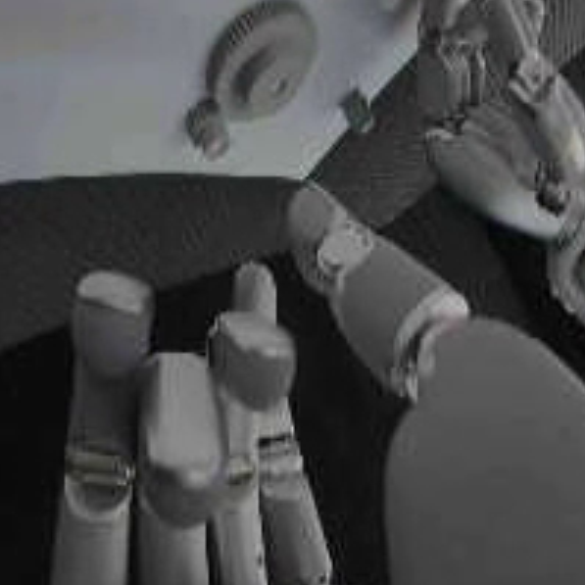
What is the distance between the camera and the gear @ (263,57)? No need to be exact. around 18 cm
depth check: the spot at pixel (45,48) beyond the spot at pixel (130,171)? (Y/N) N
How far away does the spot at pixel (4,327) sit from the point where this was shot? No need to be exact. around 22 cm
Say whether the spot at pixel (292,66) sits closer to the lens than the spot at pixel (336,72) does. (Y/N) Y
